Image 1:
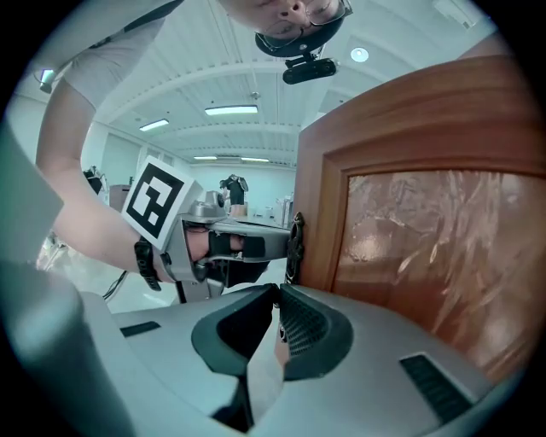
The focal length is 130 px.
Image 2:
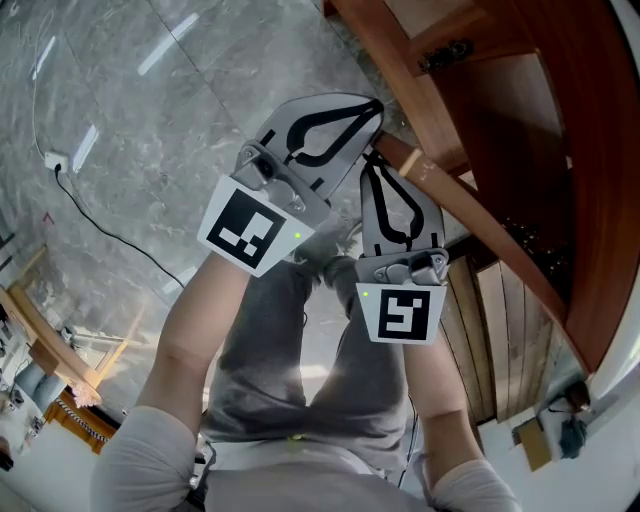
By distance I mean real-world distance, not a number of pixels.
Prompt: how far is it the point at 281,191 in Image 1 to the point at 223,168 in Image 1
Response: Straight line: 10.1 feet.

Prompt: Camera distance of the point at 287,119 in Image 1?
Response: It's 9.5 feet away.

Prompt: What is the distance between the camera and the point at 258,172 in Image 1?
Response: Approximately 19.1 feet.

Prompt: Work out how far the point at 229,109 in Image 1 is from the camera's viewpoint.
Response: It's about 7.2 feet away.

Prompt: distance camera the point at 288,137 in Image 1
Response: Estimated at 12.7 feet.

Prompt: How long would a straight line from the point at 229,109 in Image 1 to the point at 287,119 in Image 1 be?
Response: That's roughly 4.9 feet.

